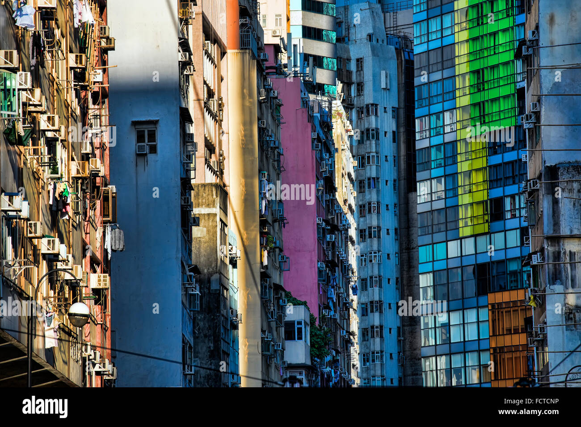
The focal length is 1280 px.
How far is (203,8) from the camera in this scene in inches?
2571

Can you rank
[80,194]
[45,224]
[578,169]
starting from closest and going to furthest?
[45,224], [80,194], [578,169]

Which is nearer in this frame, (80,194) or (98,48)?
(80,194)

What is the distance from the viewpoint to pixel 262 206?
74.1 meters

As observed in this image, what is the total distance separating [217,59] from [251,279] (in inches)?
488

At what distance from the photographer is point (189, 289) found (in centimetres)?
5916

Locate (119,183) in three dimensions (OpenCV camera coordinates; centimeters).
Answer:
(-778, -136, 5828)

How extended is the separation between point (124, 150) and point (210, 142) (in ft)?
29.6

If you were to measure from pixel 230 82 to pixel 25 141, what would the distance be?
130 feet

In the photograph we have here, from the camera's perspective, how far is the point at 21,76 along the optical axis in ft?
105

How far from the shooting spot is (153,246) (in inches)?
2260

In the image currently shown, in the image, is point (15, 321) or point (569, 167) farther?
point (569, 167)

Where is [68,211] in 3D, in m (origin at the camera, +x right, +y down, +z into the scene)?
(-7.41, -0.07, 42.78)

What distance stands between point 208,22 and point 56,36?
25561 mm

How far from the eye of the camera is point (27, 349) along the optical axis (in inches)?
1213

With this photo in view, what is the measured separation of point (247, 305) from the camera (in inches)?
2813

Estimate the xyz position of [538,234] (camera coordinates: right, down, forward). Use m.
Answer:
(13.83, 1.15, 71.62)

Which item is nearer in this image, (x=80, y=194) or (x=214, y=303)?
(x=80, y=194)

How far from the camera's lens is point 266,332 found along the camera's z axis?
74.2 meters

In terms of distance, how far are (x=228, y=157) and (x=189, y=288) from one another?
1552 cm

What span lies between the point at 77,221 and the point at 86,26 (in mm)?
8131

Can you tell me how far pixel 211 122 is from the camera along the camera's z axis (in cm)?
6788

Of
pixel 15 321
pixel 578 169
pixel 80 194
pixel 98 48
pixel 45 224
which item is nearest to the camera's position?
pixel 15 321
